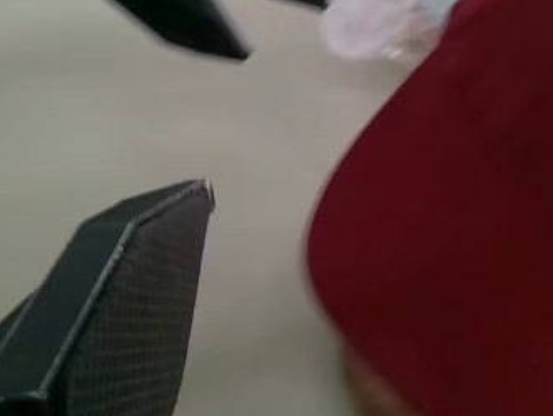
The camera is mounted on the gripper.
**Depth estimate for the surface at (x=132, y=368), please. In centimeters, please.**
7.5 cm.

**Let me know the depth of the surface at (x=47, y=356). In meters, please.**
0.063 m.

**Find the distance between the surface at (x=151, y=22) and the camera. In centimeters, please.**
24.3 cm.

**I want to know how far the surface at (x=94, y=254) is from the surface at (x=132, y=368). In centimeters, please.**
1.3 cm.

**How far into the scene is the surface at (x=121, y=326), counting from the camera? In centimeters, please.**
7.2 cm.

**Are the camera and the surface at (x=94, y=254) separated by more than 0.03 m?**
Yes.

